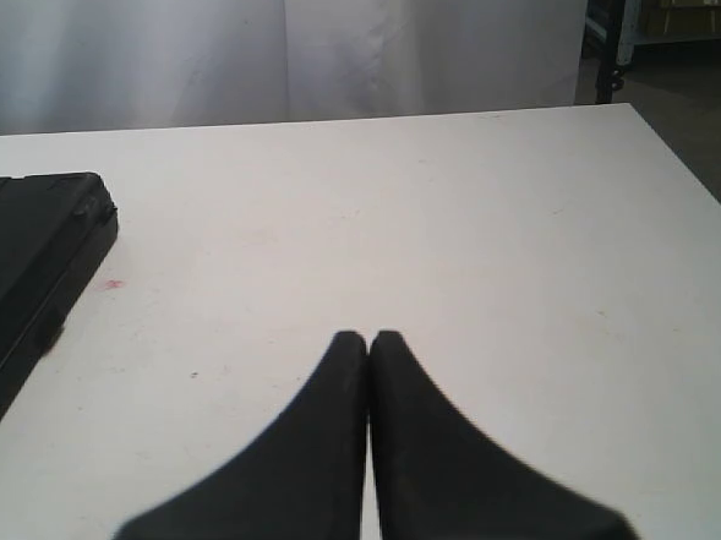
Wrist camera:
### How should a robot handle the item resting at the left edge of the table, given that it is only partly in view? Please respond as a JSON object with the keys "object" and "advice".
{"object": "black case-like item at the left edge", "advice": "Move the camera to bring the whole item into view before choosing a grasp, then approach slowly and avoid pushing it off the table."}

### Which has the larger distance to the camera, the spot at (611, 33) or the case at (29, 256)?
the spot at (611, 33)

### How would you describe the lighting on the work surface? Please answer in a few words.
Soft and fairly even.

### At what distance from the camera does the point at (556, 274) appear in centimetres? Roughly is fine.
43 centimetres

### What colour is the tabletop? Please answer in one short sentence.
The tabletop is white.

